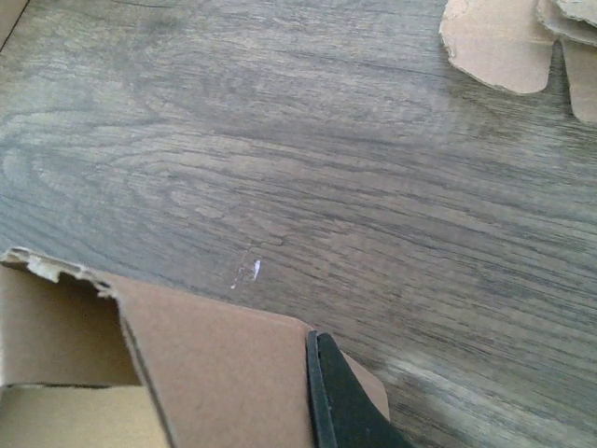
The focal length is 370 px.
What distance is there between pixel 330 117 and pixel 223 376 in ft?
0.616

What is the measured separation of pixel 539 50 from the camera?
18.6 cm

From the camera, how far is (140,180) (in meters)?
0.261

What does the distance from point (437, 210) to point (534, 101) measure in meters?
0.075

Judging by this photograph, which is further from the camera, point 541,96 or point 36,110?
point 36,110

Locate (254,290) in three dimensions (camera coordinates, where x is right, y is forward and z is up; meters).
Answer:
(-0.024, 0.209, -0.038)

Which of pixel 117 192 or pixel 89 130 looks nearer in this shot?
pixel 117 192

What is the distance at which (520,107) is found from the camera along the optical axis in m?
0.187

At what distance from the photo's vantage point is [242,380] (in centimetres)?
6.6

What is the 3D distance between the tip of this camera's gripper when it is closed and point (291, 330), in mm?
10

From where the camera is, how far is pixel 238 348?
0.071m

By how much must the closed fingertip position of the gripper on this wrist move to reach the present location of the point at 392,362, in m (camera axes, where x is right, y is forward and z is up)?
(0.044, 0.080, -0.032)

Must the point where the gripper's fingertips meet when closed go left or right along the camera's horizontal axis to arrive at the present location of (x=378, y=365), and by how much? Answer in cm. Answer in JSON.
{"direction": "right", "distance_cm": 3.8}

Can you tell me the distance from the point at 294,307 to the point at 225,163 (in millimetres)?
105

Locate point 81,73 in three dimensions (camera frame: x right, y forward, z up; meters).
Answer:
(-0.191, 0.320, 0.134)

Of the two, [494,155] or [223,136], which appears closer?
[494,155]

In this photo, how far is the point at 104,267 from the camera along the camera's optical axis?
0.250m

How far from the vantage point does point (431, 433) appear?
16.1 centimetres

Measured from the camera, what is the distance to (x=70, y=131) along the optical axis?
0.994 ft

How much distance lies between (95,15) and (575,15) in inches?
14.70

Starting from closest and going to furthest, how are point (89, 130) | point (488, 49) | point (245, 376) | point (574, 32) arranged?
point (245, 376) → point (574, 32) → point (488, 49) → point (89, 130)

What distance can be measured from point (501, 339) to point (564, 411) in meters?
0.034

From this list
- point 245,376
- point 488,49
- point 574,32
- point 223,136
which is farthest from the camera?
point 223,136

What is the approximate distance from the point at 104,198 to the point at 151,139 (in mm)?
56

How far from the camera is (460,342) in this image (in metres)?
0.168

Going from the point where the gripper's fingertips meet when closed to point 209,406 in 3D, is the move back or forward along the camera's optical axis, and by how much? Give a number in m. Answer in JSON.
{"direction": "back", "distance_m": 0.039}

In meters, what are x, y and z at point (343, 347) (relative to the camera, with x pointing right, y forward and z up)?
(0.024, 0.184, -0.063)
